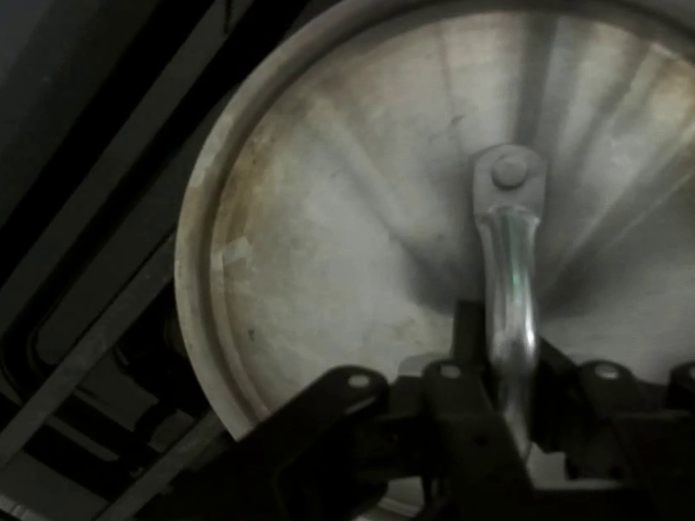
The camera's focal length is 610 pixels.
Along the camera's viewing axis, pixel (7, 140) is 18.8 cm out.
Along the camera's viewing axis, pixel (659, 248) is 16.9 cm out.
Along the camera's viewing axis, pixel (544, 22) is 15.9 cm out.
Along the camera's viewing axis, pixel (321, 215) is 18.3 cm out.
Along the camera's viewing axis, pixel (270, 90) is 17.1 cm out.
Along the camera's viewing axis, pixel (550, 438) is 12.9 cm out.
